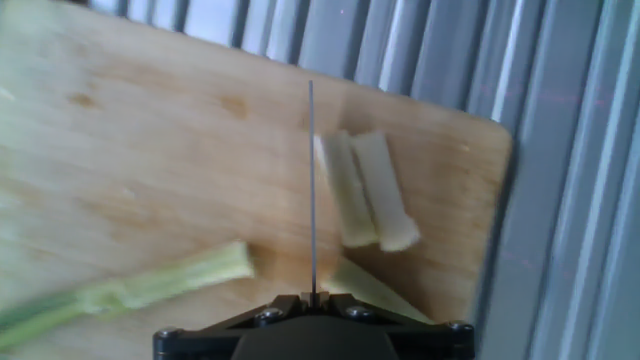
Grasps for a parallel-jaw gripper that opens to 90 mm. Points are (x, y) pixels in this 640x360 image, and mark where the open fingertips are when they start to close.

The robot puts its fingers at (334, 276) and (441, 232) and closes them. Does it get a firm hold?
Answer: No

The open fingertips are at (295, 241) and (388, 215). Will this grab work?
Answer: No

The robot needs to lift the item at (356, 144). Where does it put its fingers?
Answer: [[300, 214], [431, 176]]

